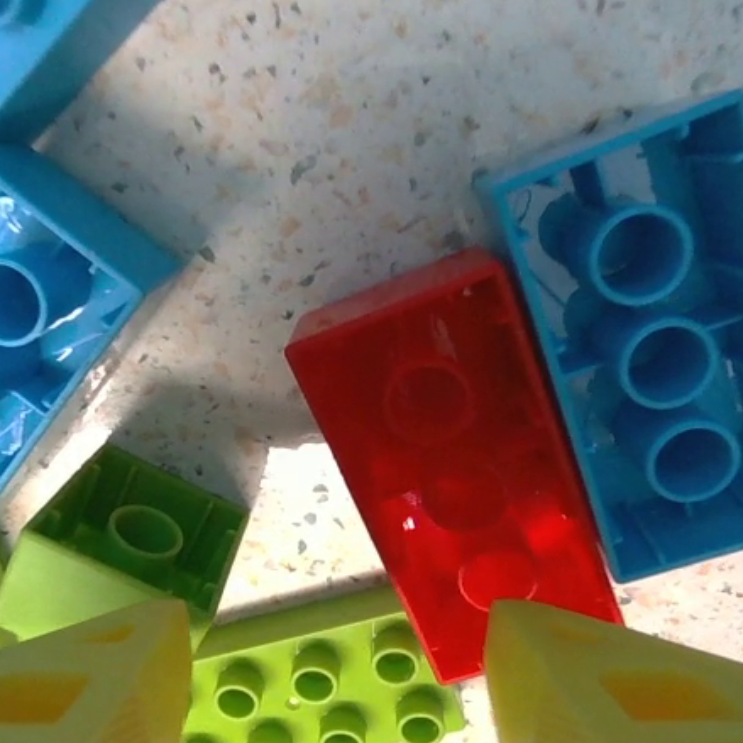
Input: Using column numbers that increase to the right, is the column of the flat yellow-green lego at <322, 704> the bigger number compared with the light blue lego at <664, 335>?
Output: no
Input: From the camera's viewpoint, would 'go left of the red lego at <452, 464>' be a good hint for finding the light blue lego at <664, 335>?
Output: no
Input: Suppose an object were set at the exact midpoint of the flat yellow-green lego at <322, 704> and the red lego at <452, 464>. Would it show up right of the flat yellow-green lego at <322, 704> in the image?
Output: yes
